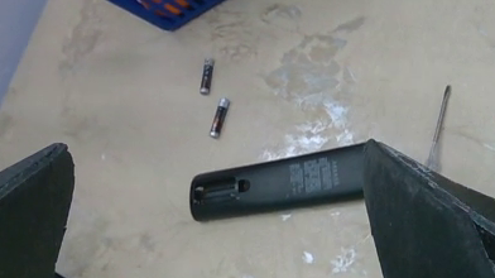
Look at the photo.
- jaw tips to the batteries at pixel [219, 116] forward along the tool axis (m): 0.234
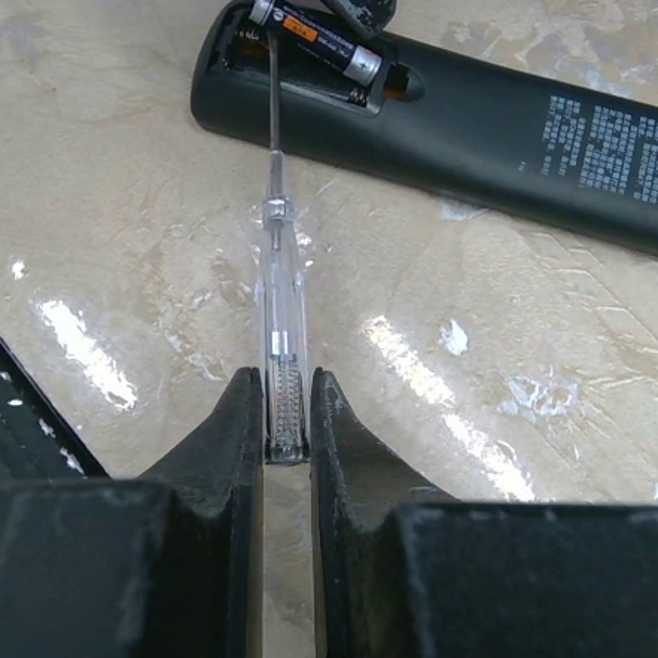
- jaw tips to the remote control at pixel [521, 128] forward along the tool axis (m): 0.076
